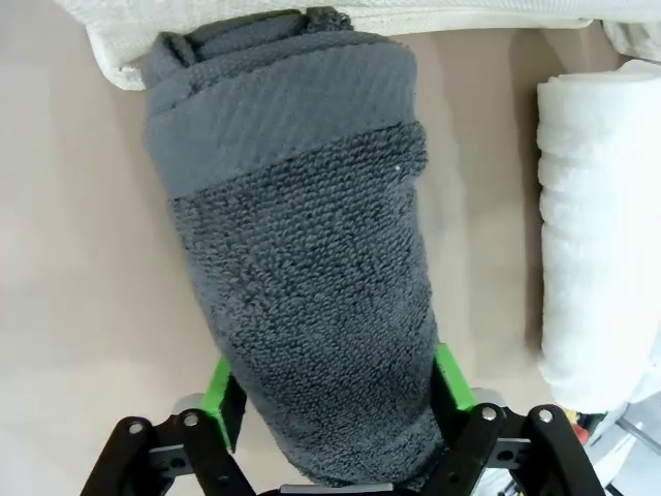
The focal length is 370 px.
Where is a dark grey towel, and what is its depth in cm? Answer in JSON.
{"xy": [301, 249], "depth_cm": 8.5}
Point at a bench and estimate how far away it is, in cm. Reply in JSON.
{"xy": [72, 259], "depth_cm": 13.1}
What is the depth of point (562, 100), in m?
0.147
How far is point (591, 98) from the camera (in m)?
0.133
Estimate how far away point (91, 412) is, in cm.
15.1
